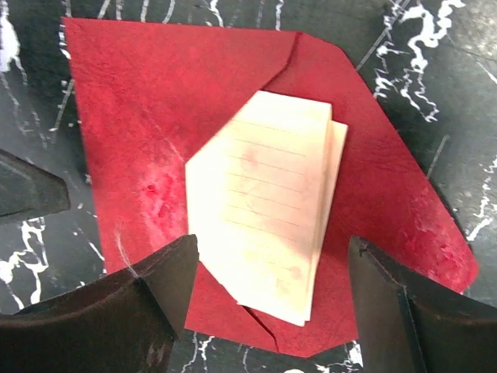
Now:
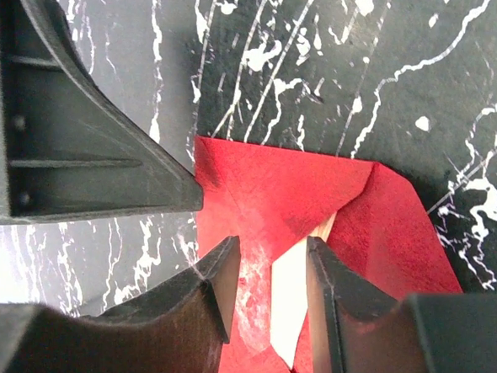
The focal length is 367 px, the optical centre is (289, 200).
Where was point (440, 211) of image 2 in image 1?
[379, 52]
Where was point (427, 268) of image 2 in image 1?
[374, 114]
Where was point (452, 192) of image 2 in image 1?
[389, 27]
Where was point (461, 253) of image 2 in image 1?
[403, 91]
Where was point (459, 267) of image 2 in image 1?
[402, 107]
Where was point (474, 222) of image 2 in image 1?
[413, 55]
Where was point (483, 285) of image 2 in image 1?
[427, 119]
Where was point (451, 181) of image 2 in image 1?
[386, 16]
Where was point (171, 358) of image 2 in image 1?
on the gripper
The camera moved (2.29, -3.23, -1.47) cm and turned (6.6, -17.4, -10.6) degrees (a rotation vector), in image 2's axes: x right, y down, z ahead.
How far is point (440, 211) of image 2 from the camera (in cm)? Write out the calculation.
In image 1: (379, 52)
Lens distortion: small
With the camera's turn undone = (379, 52) rotated by (-6.6, 17.4, 10.6) degrees = (530, 114)
Parallax in y = 114 - 211 = -97 px
Pixels from centre = 114 - 200 = -86 px
Depth = (focal length * move down - pixels from centre * move ahead) / parallax = (367 * (-3.23) - (-86) * (-1.47)) / (-97) = (-1185.41 - 126.42) / (-97) = -1311.83 / (-97) = 13.5 cm
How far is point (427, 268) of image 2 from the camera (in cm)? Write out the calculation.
In image 1: (374, 114)
Lens distortion: small
With the camera's turn undone = (374, 114) rotated by (-6.6, 17.4, 10.6) degrees = (514, 179)
Parallax in y = 179 - 268 = -89 px
Pixels from centre = 179 - 200 = -21 px
Depth = (focal length * move down - pixels from centre * move ahead) / parallax = (367 * (-3.23) - (-21) * (-1.47)) / (-89) = (-1185.41 - 30.87) / (-89) = -1216.28 / (-89) = 13.7 cm
